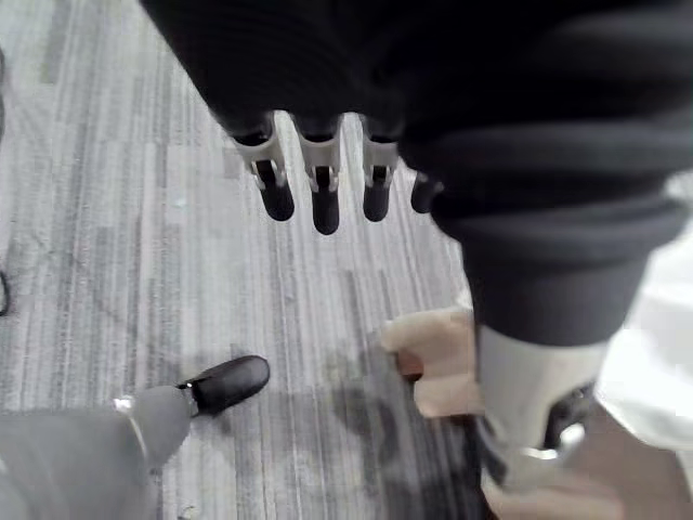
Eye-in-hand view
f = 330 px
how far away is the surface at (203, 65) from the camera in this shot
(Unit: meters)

Roughly 0.071m.

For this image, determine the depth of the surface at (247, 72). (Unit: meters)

Estimated at 0.071m.

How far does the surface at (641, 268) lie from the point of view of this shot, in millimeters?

51mm or so.

